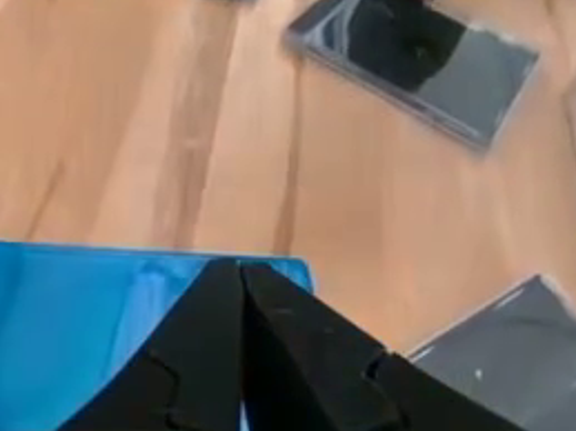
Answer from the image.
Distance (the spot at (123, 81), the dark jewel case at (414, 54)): 0.200 m
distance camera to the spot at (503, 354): 0.348 m
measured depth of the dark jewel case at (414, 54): 0.487 m
